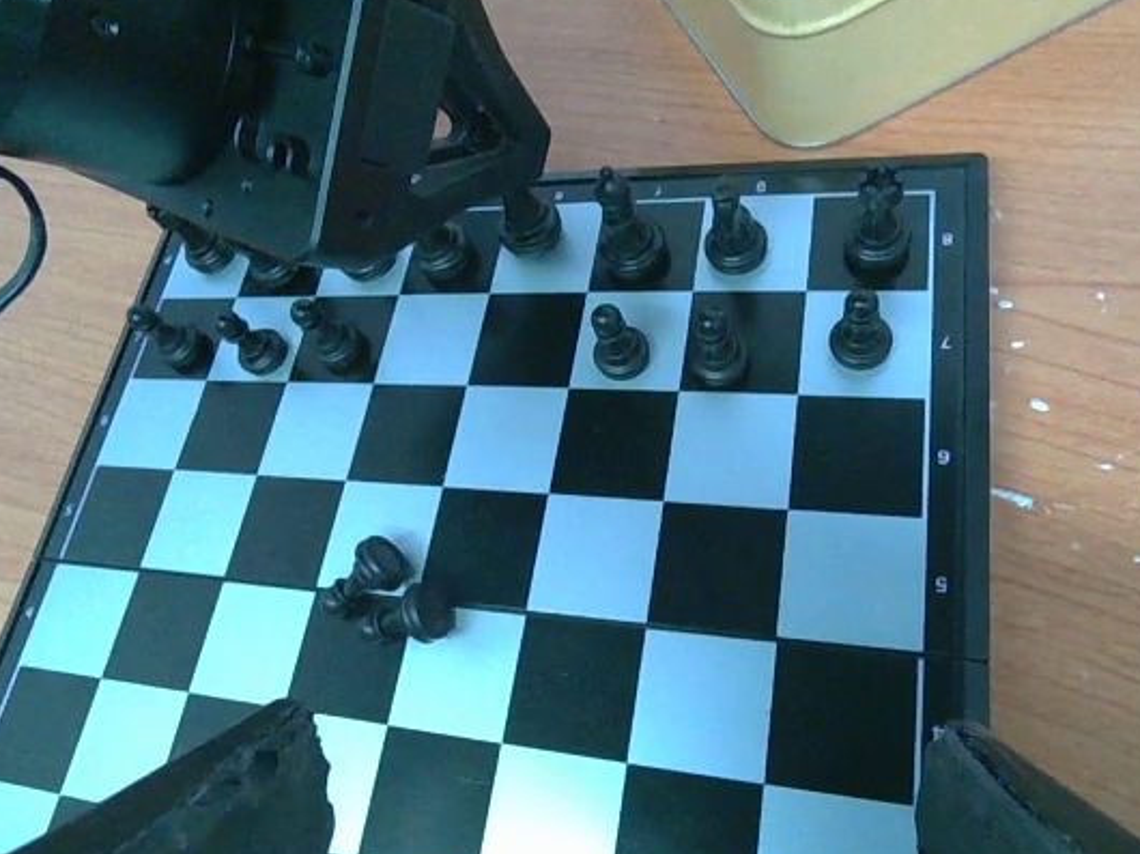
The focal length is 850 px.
How far does the camera sit from the small black pawn at pixel (861,338) in cm? A rough figure will do. Don't use digits.
=> Twenty-one centimetres
Let me check the distance from the small black pawn at pixel (861,338) to the board at pixel (646,773). [cm] A rough figure will do. Don't use digits.
=> Twelve centimetres
Quick one: is the small black pawn at pixel (861,338) under 3 centimetres wide?
=> Yes
I want to know how far the board is from the camera. [cm] A rough figure will do. Don't use digits.
=> Nineteen centimetres
